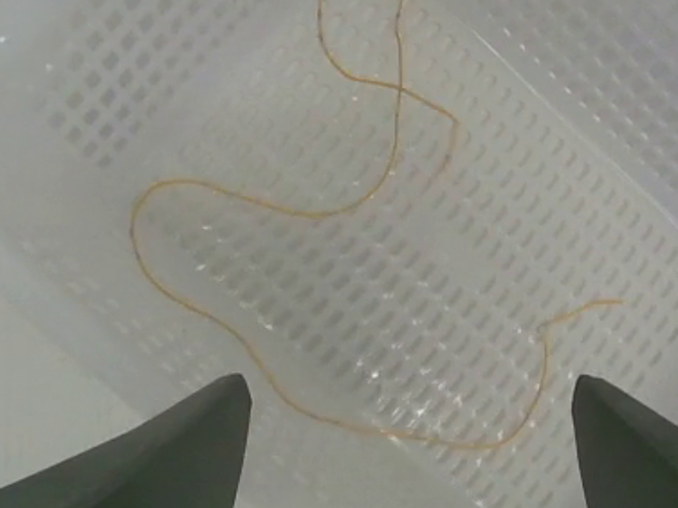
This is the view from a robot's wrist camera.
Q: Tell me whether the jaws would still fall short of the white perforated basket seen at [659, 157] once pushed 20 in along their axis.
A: no
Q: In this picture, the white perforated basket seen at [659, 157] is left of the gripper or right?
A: Pretty sure it's right.
